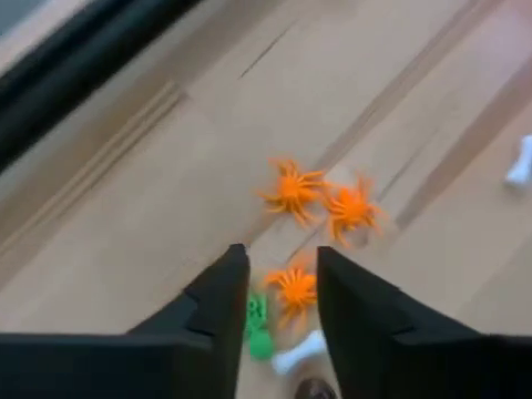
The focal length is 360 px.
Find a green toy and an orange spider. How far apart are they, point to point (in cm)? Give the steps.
Green toy: pixel (256, 321), depth ~ 14.6 cm
Orange spider: pixel (292, 285), depth ~ 14.9 cm
Offset in the image plane ~ 2.0 cm
Depth offset = 14.9 - 14.6 = 0.3 cm
Distance = sqrt(offset in the image plane**2 + depth offset**2) = sqrt(2.0**2 + 0.3**2) = 2.0 cm
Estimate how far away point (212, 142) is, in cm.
15.0
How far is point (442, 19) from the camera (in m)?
0.161
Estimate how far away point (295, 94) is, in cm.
15.4
